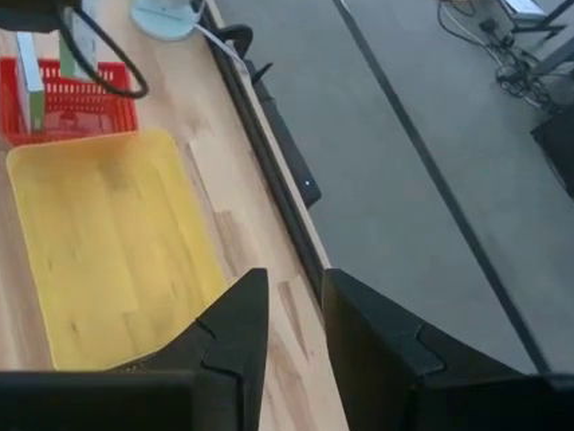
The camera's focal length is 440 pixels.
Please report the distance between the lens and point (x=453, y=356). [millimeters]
65 millimeters.

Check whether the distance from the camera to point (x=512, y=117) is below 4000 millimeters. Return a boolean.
True

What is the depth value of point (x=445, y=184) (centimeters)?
213.2 centimeters.

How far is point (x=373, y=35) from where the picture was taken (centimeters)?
239.5 centimeters.

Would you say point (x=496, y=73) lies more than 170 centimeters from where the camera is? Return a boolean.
True

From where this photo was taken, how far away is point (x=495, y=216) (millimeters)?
2176 millimeters.

